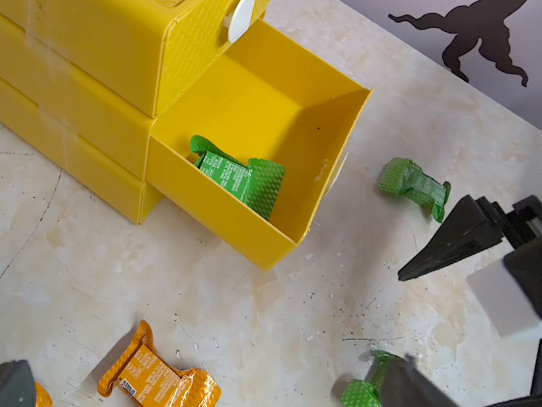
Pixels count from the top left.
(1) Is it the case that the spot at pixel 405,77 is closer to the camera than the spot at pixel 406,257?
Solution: no
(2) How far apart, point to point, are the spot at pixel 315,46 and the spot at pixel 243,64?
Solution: 25.5 cm
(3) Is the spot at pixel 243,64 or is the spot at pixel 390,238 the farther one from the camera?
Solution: the spot at pixel 390,238
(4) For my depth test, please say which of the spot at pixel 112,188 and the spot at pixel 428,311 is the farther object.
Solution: the spot at pixel 428,311
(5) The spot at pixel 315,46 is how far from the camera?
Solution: 61.6 cm
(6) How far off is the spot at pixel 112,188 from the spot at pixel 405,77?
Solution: 51.6 cm
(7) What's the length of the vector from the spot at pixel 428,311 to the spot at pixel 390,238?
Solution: 7.8 cm
